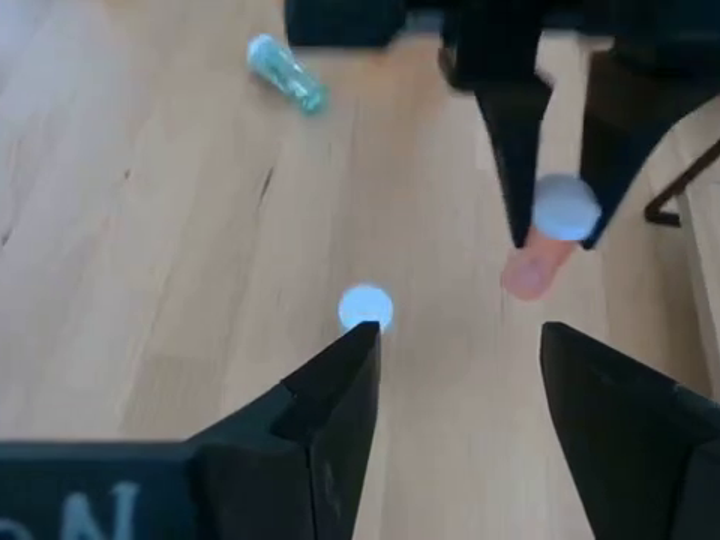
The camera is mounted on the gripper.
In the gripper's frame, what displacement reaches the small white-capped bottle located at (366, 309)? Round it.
3 centimeters left / 5 centimeters down / 12 centimeters forward
